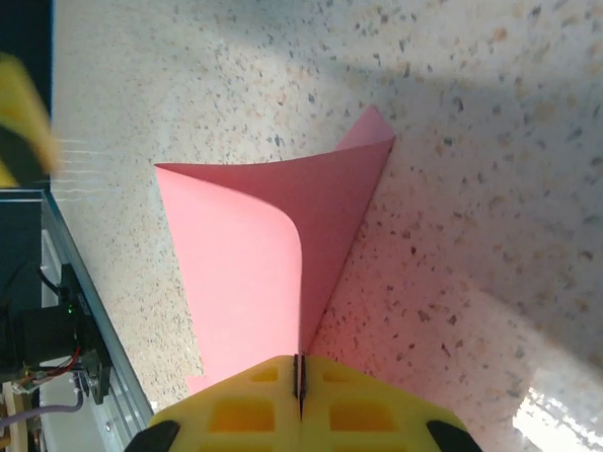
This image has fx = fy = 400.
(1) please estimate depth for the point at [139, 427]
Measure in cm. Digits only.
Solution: 35.5
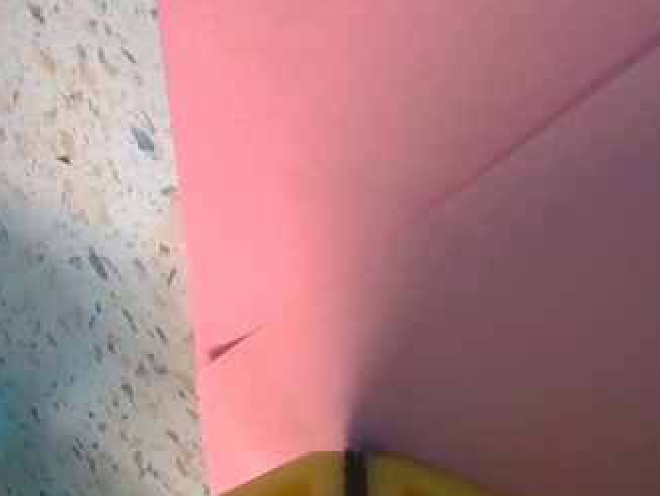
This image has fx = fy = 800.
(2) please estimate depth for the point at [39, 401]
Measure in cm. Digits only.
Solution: 15.1
